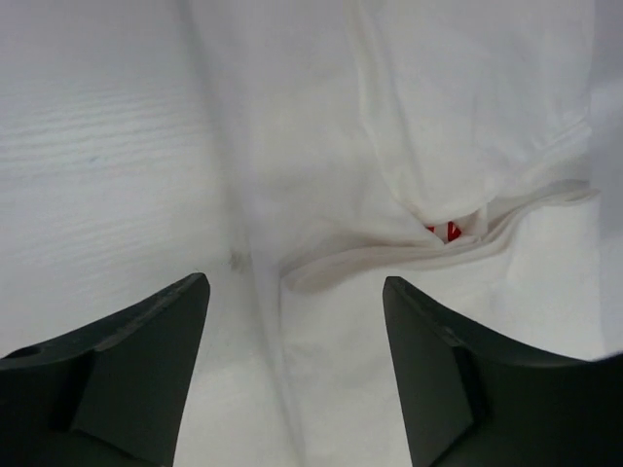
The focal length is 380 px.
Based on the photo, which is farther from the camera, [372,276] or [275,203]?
[372,276]

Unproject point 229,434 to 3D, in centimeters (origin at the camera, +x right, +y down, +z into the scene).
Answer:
(-4.5, 11.3, 21.9)

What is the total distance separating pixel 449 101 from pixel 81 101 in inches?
7.55

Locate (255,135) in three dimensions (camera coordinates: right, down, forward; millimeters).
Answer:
(-26, -53, 193)

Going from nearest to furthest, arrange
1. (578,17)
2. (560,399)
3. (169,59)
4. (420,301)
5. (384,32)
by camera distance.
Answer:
(560,399), (420,301), (169,59), (384,32), (578,17)

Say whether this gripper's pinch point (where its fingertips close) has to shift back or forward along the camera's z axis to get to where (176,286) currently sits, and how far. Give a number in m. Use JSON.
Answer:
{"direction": "back", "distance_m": 0.021}

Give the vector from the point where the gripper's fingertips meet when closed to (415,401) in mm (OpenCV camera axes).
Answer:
(36, 29, -43)

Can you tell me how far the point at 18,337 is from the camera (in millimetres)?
181

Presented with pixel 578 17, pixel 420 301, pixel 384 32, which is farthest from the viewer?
pixel 578 17

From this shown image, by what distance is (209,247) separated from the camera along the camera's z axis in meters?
0.197

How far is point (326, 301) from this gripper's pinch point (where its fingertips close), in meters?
0.074

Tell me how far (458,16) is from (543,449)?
0.229m

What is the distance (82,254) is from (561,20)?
12.02 inches

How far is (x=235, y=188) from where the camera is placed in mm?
195

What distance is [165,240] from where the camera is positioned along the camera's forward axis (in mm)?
191

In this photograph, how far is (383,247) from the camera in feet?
0.737

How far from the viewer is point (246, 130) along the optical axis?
19.1cm

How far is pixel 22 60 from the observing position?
0.528 ft

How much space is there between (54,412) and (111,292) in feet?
0.454

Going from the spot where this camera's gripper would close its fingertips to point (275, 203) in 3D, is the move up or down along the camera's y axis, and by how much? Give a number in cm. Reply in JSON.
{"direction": "up", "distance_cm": 3.6}

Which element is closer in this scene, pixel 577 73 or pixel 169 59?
pixel 169 59

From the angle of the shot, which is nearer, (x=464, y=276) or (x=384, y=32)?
(x=384, y=32)

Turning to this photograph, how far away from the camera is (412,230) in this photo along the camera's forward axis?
0.745 feet

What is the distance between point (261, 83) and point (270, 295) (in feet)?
0.364

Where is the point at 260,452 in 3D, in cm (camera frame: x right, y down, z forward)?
(-2.8, 12.8, 22.7)

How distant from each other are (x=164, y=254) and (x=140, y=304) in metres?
0.086

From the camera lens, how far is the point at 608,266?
11.04 inches
